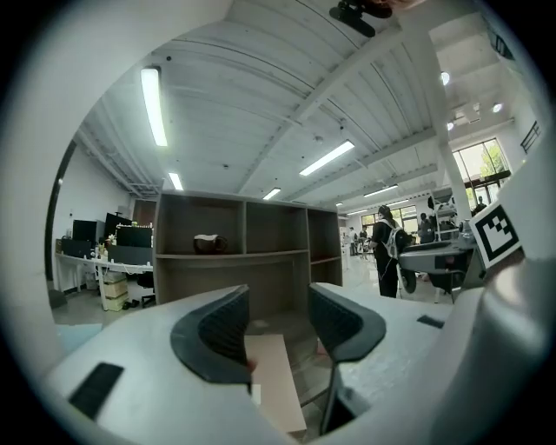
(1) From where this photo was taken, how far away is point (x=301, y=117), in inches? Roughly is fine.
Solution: 60 inches
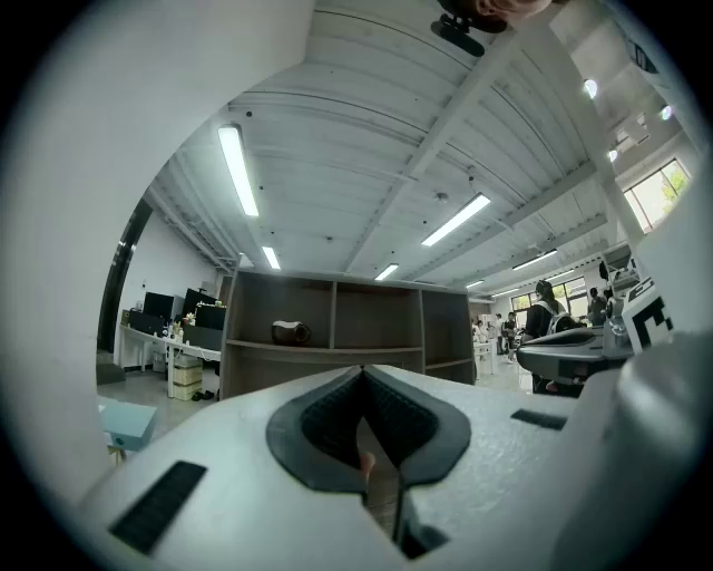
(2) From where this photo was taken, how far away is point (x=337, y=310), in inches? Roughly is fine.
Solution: 25 inches
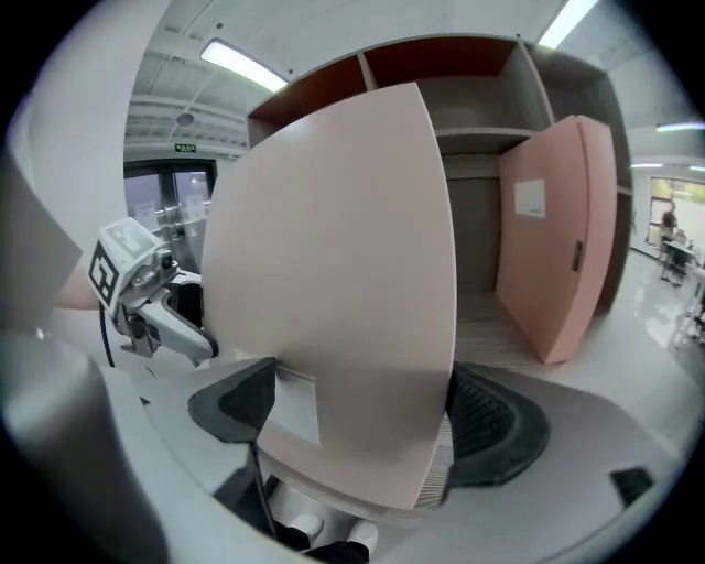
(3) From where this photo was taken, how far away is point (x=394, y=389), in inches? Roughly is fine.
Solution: 3 inches
